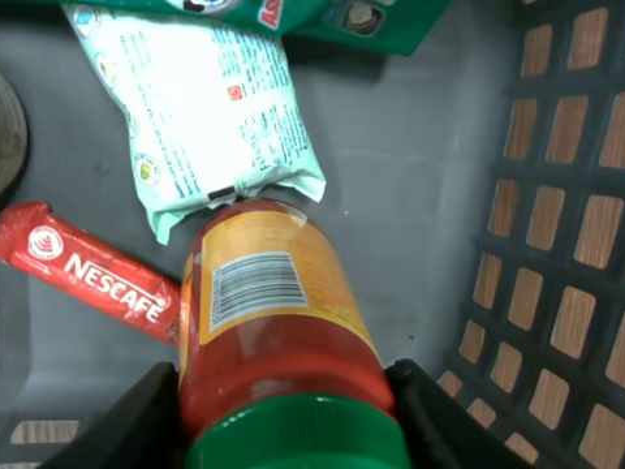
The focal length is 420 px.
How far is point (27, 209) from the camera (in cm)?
17.7
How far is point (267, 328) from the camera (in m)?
0.082
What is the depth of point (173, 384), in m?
0.081
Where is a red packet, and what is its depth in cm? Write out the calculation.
Location: (33, 240)
Opposite edges: (77, 297), (104, 244)
Apparent size = √((104 − 77)² + (297 − 244)²) = 59 px
Actual size ≈ 2.7 cm
Distance = focal length × actual size / apparent size = 420 × 2.7 / 59 = 19.2 cm
